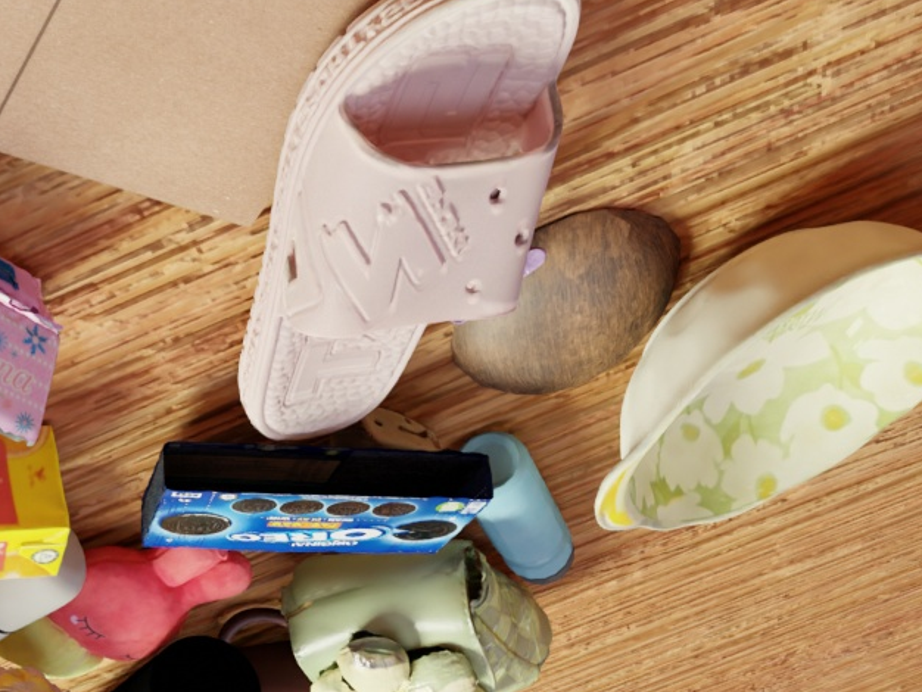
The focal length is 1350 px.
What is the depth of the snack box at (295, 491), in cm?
62.6
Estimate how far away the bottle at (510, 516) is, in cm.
72.0
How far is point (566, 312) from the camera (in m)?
0.591
